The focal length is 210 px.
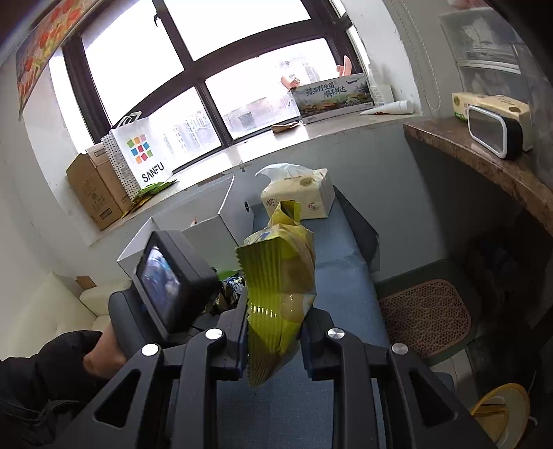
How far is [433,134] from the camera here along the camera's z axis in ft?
1.015

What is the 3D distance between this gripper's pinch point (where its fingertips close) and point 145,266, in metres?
0.122

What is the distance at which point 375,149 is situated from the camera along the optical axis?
0.487 m

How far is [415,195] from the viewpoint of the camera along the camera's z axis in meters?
0.550

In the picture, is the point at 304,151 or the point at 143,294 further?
the point at 304,151

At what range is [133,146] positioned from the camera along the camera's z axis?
32.12 inches

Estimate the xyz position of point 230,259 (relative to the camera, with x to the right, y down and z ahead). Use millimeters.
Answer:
(-77, 37, 382)

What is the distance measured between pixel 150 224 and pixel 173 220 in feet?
0.233

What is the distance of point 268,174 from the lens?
450 mm

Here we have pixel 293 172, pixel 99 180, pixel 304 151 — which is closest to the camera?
pixel 293 172

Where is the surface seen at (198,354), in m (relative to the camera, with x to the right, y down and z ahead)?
(-0.026, 0.041, 0.065)

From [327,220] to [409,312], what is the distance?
25.05 inches

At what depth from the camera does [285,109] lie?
0.930m

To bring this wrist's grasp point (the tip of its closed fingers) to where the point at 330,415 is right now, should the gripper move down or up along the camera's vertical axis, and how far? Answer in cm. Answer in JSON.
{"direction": "down", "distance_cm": 14.1}

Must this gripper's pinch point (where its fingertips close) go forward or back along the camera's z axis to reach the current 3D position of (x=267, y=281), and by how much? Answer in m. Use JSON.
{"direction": "back", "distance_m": 0.038}

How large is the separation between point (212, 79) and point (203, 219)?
82.2cm

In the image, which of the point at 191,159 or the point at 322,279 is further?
the point at 191,159

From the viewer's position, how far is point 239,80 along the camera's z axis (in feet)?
2.759

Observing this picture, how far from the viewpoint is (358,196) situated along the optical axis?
0.570 m

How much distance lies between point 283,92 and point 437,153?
767 mm

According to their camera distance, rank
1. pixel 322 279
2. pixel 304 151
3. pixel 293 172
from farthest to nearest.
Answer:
pixel 304 151
pixel 293 172
pixel 322 279

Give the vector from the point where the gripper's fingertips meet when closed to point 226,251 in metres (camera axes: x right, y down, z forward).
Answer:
(-0.083, -0.013, 0.244)

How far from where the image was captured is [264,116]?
3.151 feet

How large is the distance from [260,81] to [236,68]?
0.474ft

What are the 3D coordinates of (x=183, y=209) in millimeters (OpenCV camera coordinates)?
(-241, -81, 537)

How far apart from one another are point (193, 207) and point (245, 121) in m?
0.690

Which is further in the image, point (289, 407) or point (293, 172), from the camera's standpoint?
point (293, 172)
